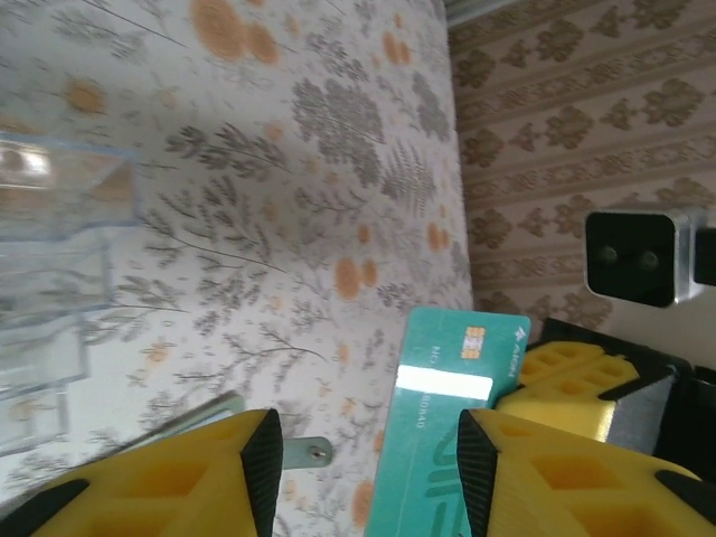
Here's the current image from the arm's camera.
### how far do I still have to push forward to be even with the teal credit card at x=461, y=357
1.9 inches

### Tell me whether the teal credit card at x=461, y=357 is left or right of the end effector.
Right

